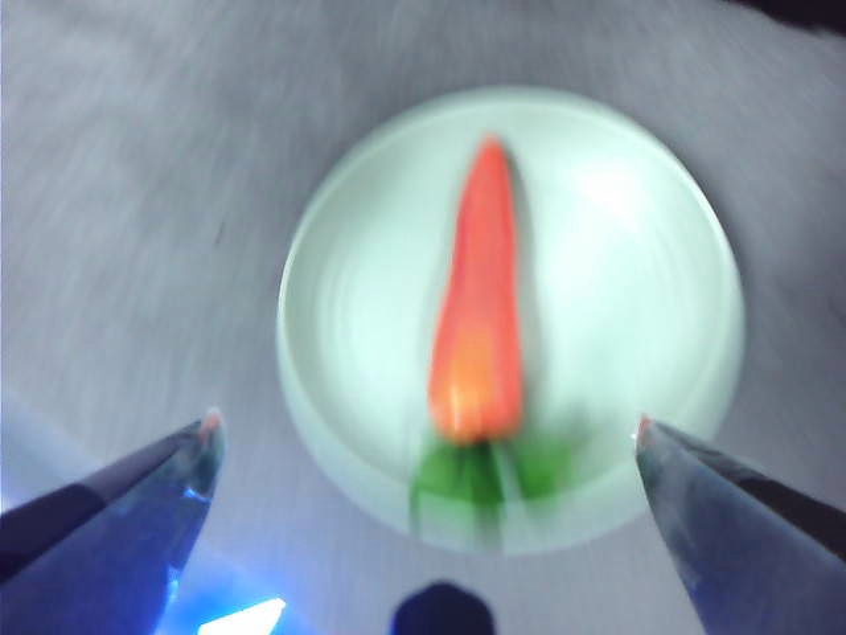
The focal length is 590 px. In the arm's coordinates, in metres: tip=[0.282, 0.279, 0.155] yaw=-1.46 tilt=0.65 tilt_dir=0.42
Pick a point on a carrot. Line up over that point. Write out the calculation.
Carrot: pixel (477, 373)
Spot straight below the gripper: (492, 446)
Error right in the picture: about -0.004 m
Error up in the picture: about 0.029 m
Picture right, in the arm's axes = (cos(yaw), sin(yaw)) = (cos(-1.46), sin(-1.46)) = (0.111, -0.994)
Picture up, in the arm's axes = (-sin(yaw), cos(yaw)) = (0.994, 0.111)
Move = error right * picture right + error up * picture up = -0.004 * (0.111, -0.994) + 0.029 * (0.994, 0.111) = (0.028, 0.007) m
New position = tip + move = (0.282, 0.279) + (0.028, 0.007) = (0.310, 0.286) m
Length of the move = sqrt(0.028^2 + 0.007^2) = 0.029 m
Lined up before moving (within 0.02 m)? 0.029 >= 0.02, so no
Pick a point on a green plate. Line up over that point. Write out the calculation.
Green plate: pixel (632, 300)
Spot straight below the gripper: (492, 446)
Error right in the picture: about 0.061 m
Error up in the picture: about 0.065 m
Picture right, in the arm's axes = (cos(yaw), sin(yaw)) = (cos(-1.46), sin(-1.46)) = (0.111, -0.994)
Picture up, in the arm's axes = (-sin(yaw), cos(yaw)) = (0.994, 0.111)
Move = error right * picture right + error up * picture up = 0.061 * (0.111, -0.994) + 0.065 * (0.994, 0.111) = (0.071, -0.053) m
New position = tip + move = (0.282, 0.279) + (0.071, -0.053) = (0.353, 0.226) m
Length of the move = sqrt(0.071^2 + (-0.053)^2) = 0.089 m
Lined up before moving (within 0.02 m)? 0.089 >= 0.02, so no
